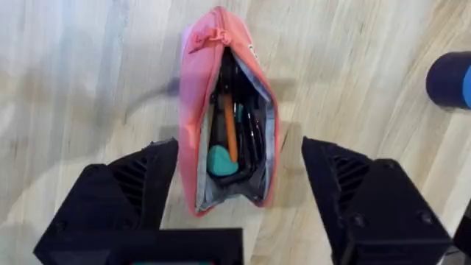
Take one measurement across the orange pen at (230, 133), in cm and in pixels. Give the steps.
Physical size ≈ 8.2 cm
Opposite edges: (227, 93), (233, 161)
Size in the image = √((233 - 227)² + (161 - 93)²) = 68 px
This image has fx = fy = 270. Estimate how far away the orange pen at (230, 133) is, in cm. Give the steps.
Distance = focal length × physical size / size in the image = 270 × 8.2 / 68 = 32.6 cm
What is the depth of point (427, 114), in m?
0.381
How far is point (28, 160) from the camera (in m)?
0.345
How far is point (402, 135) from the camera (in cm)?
38.4
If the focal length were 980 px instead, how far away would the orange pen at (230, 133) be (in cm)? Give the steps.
Distance = focal length × physical size / size in the image = 980 × 8.2 / 68 = 118.2 cm
